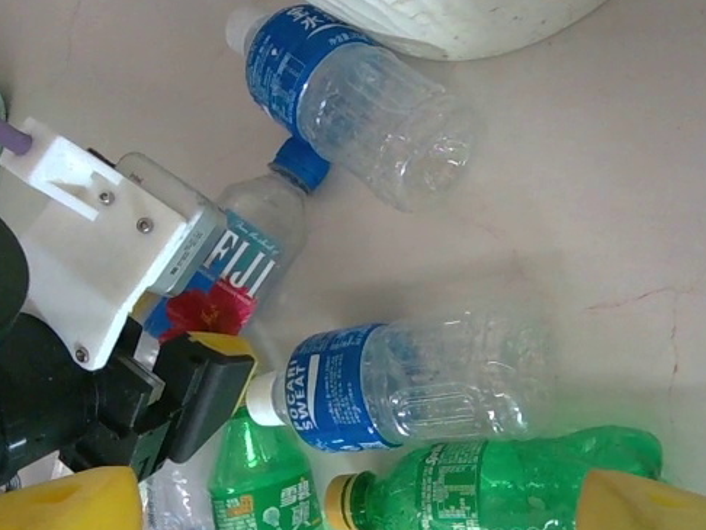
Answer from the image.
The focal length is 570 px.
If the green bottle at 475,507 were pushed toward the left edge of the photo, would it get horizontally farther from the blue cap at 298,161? no
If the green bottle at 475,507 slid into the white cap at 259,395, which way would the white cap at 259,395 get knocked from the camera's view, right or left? left
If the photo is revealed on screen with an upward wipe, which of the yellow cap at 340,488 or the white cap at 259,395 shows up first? the yellow cap
